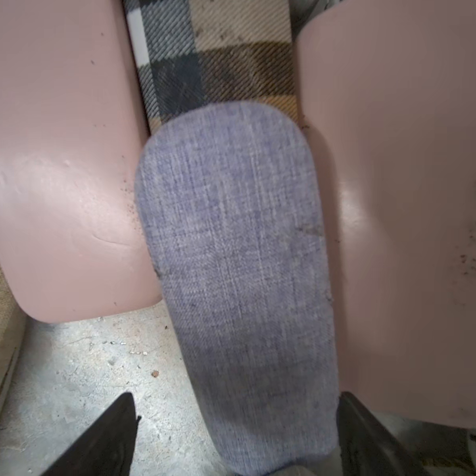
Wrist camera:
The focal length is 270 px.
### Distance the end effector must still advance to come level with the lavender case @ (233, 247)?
0.5 in from the fingertips.

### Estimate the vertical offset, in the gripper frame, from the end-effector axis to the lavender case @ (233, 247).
Shift 2.0 in up.

